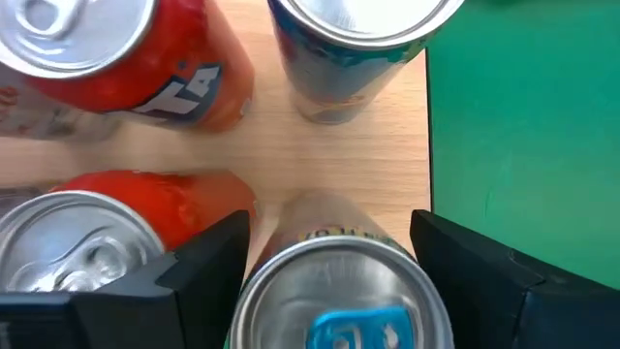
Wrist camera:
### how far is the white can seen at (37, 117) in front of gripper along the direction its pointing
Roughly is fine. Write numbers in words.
fifty millimetres

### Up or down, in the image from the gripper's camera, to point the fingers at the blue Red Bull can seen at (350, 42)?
up

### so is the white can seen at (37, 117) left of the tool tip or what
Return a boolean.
true

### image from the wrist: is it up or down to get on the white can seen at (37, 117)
up

